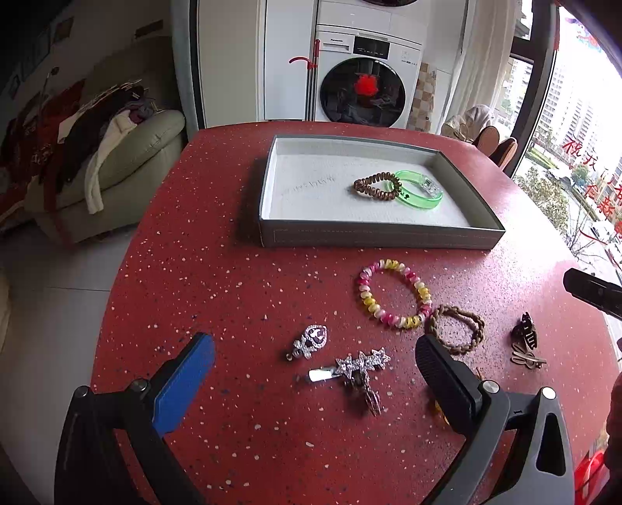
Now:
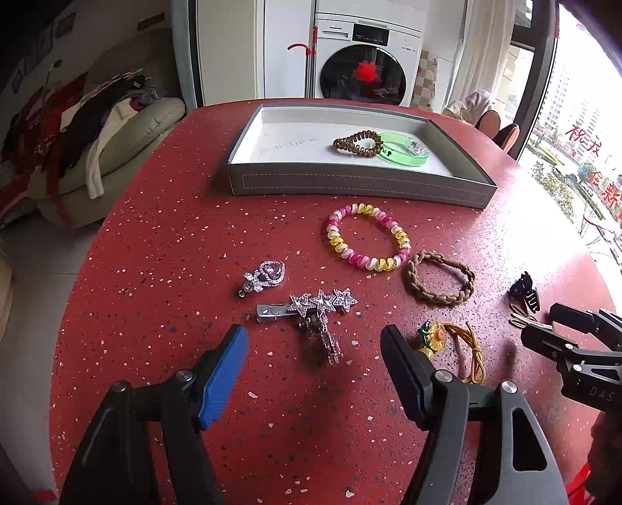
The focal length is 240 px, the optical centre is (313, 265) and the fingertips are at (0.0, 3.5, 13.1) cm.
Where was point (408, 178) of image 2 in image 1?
[429, 231]
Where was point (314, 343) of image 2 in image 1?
[358, 397]
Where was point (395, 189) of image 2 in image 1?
[416, 241]
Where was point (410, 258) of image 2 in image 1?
[432, 313]
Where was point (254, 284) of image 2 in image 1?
[303, 351]
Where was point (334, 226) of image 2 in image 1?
[366, 286]
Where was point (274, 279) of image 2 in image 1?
[319, 343]
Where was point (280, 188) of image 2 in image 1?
[309, 242]
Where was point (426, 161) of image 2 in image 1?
[440, 202]
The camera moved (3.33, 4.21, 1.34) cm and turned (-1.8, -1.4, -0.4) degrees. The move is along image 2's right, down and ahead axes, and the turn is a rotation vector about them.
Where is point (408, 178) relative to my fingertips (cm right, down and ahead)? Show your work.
Match in image 1: (429, 231)
Lens distortion: too large to triangulate
Estimated depth ≈ 20.4 cm
Right of the camera ≈ 9.0 cm
Down from the camera ≈ -8.2 cm
Offset = (right, down, depth) − fingertips = (9.0, -8.2, 20.4) − (0.0, 3.5, 13.1) = (9.0, -11.7, 7.3) cm
Between the fingers? no
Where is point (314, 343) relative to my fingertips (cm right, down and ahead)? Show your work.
Match in image 1: (358, 397)
Lens distortion: too large to triangulate
Estimated depth ≈ 13.7 cm
Right of the camera ≈ 0.1 cm
Down from the camera ≈ 4.6 cm
Offset = (right, down, depth) − fingertips = (0.1, 4.6, 13.7) − (0.0, 3.5, 13.1) = (0.1, 1.1, 0.6) cm
Between the fingers? maybe
